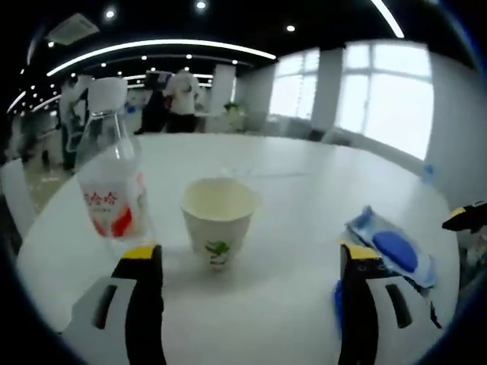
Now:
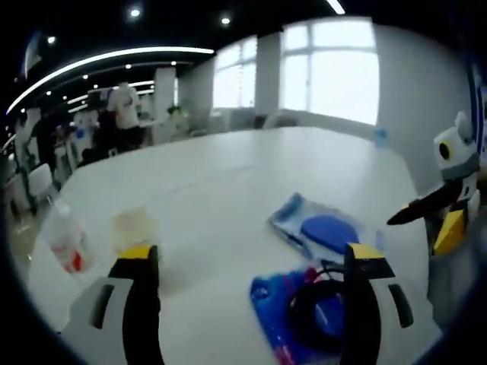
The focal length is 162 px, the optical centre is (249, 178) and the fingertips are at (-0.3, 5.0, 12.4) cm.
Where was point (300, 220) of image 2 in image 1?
[372, 232]
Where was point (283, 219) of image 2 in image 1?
[360, 227]
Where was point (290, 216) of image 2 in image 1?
[364, 225]
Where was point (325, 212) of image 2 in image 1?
[392, 229]
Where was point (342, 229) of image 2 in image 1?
[405, 247]
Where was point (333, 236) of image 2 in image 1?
[400, 252]
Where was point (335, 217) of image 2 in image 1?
[400, 235]
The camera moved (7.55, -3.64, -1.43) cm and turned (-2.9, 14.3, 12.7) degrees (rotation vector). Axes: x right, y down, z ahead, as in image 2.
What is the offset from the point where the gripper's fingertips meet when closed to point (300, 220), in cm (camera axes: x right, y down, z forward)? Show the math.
Match in image 1: (372, 232)
Lens distortion: too large to triangulate
Depth by eye ≈ 26.8 cm
Right of the camera ≈ 9.0 cm
Down from the camera ≈ 7.5 cm
From the fingertips = (right, down, depth) - fingertips = (9.0, 7.5, 26.8) - (-0.3, 5.0, 12.4) = (9.3, 2.5, 14.4) cm
Between the fingers? no
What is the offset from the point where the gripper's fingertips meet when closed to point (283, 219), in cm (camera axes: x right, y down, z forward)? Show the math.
Match in image 1: (360, 227)
Lens distortion: too large to triangulate
Depth by eye ≈ 26.9 cm
Right of the camera ≈ 5.9 cm
Down from the camera ≈ 7.0 cm
From the fingertips = (right, down, depth) - fingertips = (5.9, 7.0, 26.9) - (-0.3, 5.0, 12.4) = (6.2, 2.0, 14.5) cm
Between the fingers? no
